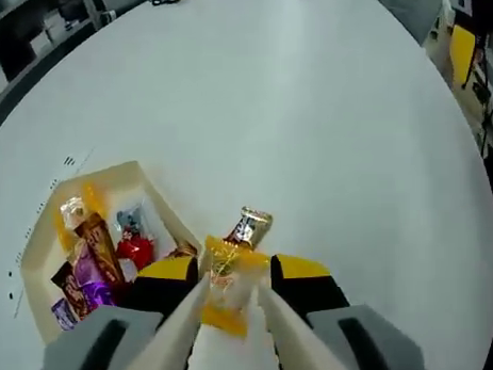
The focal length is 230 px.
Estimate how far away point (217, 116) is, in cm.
27.3
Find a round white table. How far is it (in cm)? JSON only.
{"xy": [292, 116], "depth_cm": 25.7}
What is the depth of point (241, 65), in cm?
34.2
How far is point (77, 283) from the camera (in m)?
0.14
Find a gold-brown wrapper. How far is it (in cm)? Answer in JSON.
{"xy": [249, 224], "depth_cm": 18.1}
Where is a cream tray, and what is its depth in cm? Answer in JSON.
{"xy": [116, 170], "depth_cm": 20.6}
